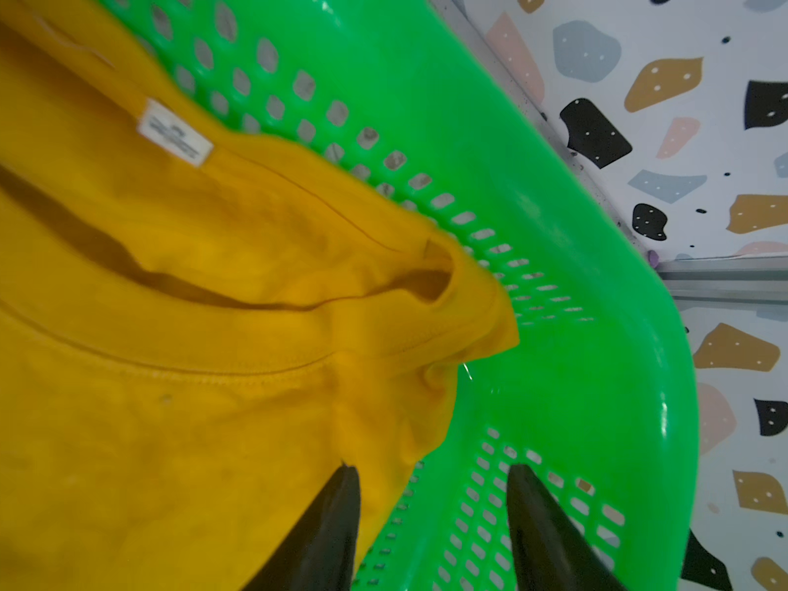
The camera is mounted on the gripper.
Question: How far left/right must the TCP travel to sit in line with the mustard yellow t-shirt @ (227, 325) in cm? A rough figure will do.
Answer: left: 7

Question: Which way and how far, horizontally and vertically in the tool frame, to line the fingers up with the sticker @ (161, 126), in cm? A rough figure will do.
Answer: left: 7 / up: 9

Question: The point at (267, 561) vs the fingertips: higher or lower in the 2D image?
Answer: lower

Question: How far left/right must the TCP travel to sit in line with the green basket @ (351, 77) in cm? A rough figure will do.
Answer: left: 2

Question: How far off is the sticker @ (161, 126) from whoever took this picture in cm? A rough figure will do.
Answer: 8

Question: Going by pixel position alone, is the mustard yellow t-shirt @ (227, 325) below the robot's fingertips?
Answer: no

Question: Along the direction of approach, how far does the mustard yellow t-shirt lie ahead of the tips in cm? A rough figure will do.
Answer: 3

